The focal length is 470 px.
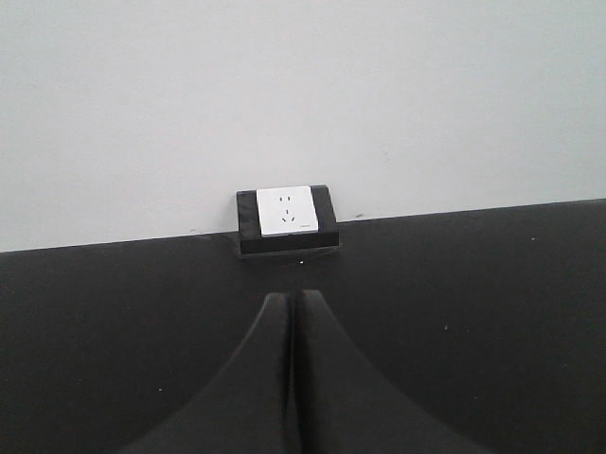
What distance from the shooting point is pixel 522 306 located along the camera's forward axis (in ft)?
1.727

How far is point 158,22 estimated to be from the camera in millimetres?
618

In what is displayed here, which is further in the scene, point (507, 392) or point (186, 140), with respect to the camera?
point (186, 140)

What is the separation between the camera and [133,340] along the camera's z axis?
19.30 inches

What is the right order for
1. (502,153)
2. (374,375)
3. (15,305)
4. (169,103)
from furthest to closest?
(502,153) > (169,103) > (15,305) > (374,375)

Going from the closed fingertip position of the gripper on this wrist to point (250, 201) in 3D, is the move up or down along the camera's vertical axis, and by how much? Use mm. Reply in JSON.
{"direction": "up", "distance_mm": 36}

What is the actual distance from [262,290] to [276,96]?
0.943 ft

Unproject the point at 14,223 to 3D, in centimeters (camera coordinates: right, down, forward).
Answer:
(-41.1, 2.7, 68.6)

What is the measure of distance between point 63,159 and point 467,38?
61.6cm

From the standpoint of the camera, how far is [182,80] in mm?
651

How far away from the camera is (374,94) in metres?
0.703

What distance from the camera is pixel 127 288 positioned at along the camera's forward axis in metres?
0.590

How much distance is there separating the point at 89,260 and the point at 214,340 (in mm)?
283

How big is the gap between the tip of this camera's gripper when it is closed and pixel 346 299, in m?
0.444

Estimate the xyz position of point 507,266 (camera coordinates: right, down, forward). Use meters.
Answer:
(0.284, 0.080, 0.615)

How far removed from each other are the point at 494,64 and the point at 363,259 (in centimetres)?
36.9

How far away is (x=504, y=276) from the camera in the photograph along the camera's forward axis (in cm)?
58.9

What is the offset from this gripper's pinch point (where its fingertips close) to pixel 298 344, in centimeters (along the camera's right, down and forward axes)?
(0.1, 0.1, -1.7)

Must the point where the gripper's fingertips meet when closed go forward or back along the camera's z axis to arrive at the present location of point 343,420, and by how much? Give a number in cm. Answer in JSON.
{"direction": "back", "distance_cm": 5.7}

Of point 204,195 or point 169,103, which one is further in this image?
point 204,195

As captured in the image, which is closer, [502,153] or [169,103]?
[169,103]

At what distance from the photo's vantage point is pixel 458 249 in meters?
0.665

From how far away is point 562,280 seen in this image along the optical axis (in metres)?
0.577

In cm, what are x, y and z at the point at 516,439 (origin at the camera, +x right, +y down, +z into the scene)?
(17.3, 18.1, 35.8)

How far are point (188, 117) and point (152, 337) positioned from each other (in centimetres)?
32.2

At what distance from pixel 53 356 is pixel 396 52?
0.587m

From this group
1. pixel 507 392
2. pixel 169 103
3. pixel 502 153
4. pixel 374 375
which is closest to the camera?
pixel 374 375
